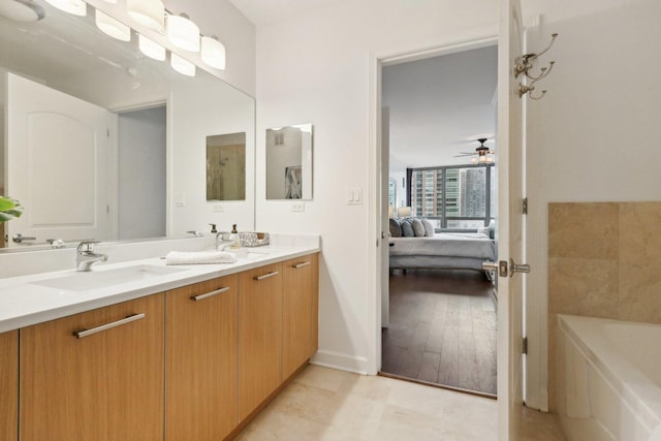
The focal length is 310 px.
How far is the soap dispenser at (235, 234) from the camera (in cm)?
209.4
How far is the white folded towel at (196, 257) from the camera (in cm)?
139.3
